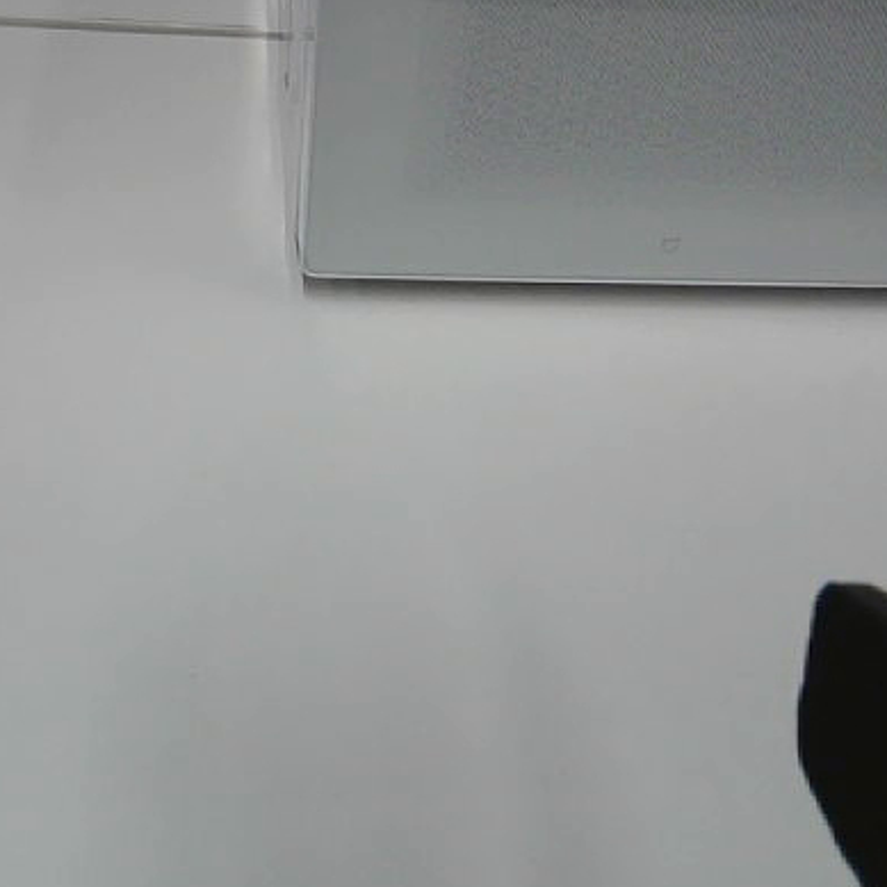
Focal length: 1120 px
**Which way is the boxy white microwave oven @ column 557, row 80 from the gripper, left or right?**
right

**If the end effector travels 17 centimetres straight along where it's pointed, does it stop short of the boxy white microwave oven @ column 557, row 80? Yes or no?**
yes

